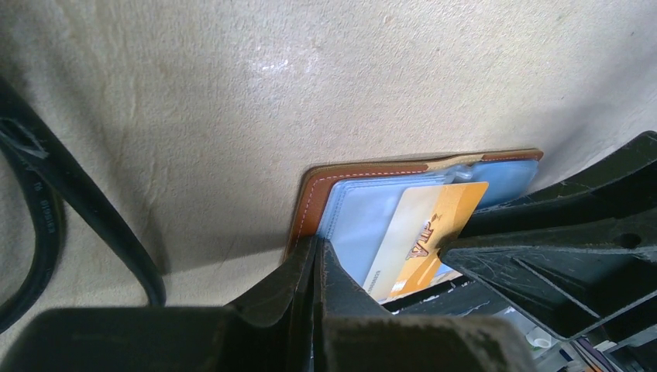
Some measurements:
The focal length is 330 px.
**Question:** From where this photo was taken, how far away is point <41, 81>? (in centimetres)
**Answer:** 7.0

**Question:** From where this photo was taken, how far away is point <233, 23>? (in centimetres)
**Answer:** 8.0

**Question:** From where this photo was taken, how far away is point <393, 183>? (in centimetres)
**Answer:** 14.5

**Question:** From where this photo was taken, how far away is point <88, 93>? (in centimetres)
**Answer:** 7.5

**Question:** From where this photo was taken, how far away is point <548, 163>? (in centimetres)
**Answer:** 22.4

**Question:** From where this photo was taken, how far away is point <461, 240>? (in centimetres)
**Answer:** 17.6

